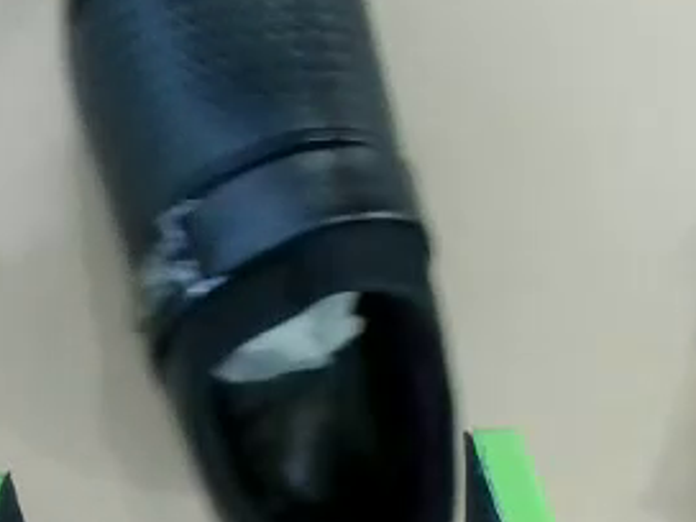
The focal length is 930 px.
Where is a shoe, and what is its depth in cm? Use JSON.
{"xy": [231, 88], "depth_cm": 23.8}
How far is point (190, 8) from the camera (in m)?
0.242
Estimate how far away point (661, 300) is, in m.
0.339
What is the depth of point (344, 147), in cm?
23.4
